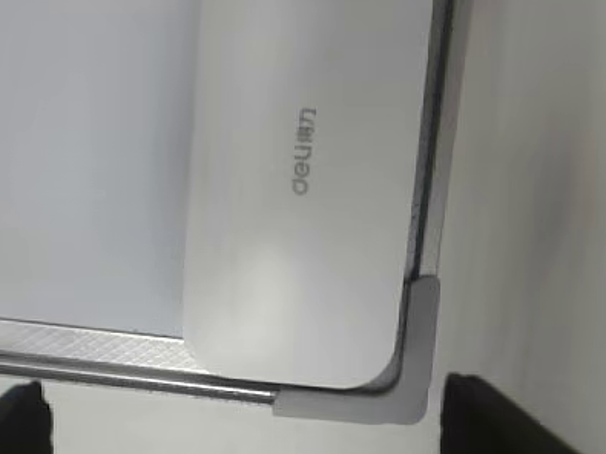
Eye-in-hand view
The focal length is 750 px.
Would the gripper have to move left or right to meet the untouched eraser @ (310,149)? I'd say right.
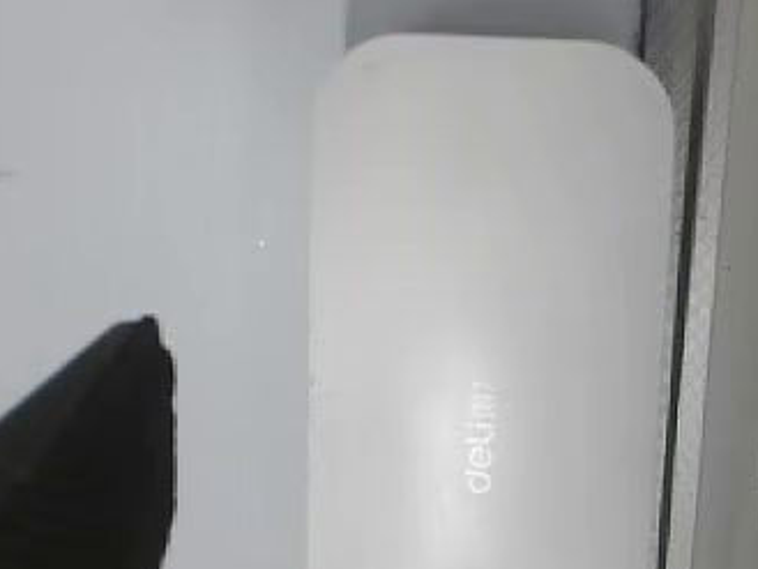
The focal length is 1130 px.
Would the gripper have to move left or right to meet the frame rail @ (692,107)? I'd say right.
